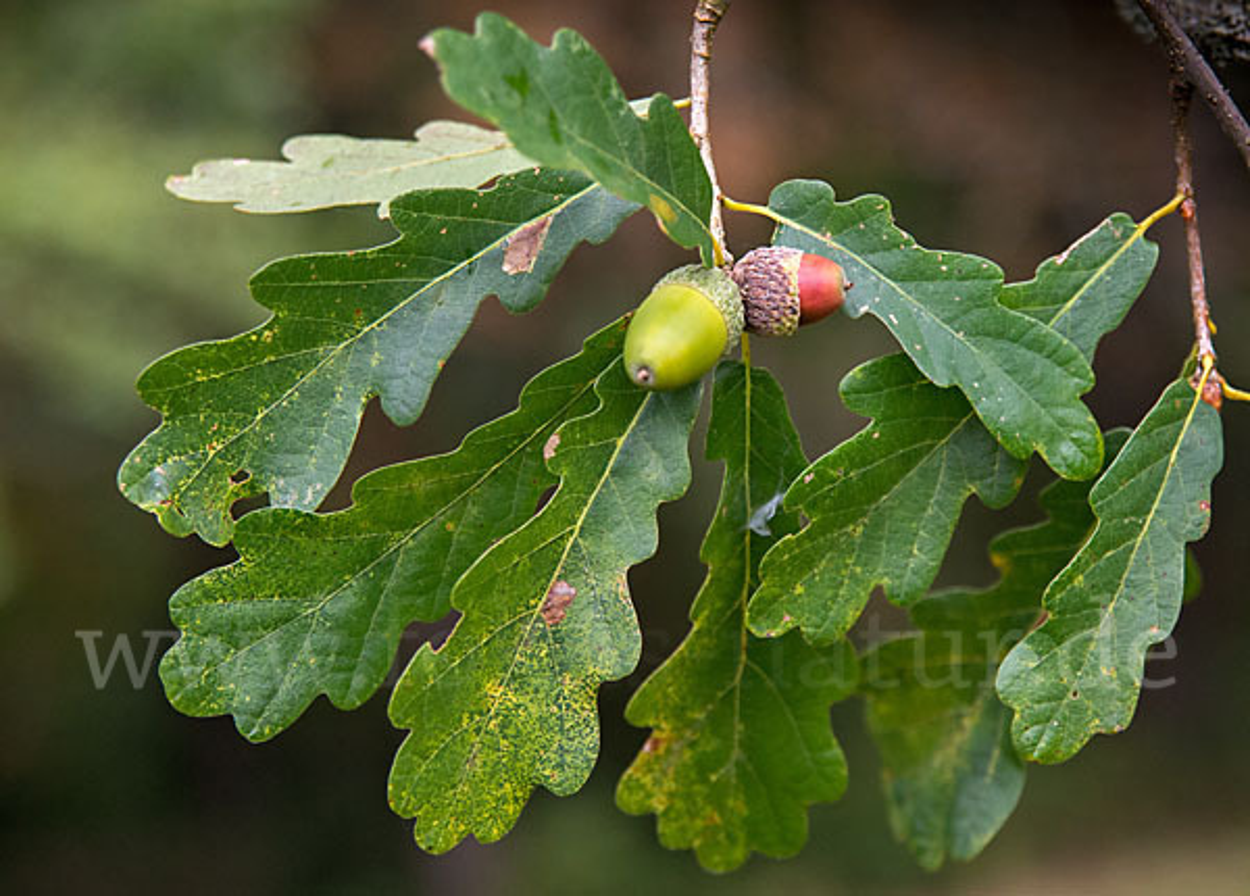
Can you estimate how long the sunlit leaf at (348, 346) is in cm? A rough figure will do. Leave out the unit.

10

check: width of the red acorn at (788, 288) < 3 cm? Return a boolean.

true

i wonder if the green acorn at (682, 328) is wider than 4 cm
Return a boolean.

false

